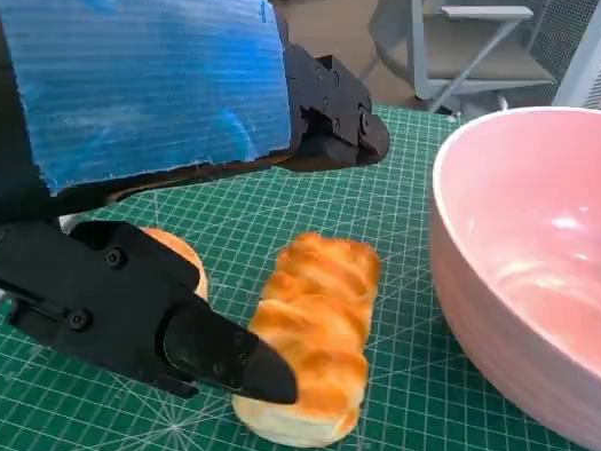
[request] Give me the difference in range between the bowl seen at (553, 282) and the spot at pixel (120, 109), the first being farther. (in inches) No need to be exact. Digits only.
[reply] 9
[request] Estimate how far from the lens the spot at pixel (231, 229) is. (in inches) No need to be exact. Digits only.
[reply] 12
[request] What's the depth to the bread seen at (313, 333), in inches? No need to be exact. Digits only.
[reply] 8
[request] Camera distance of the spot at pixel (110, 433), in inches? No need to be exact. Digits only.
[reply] 8
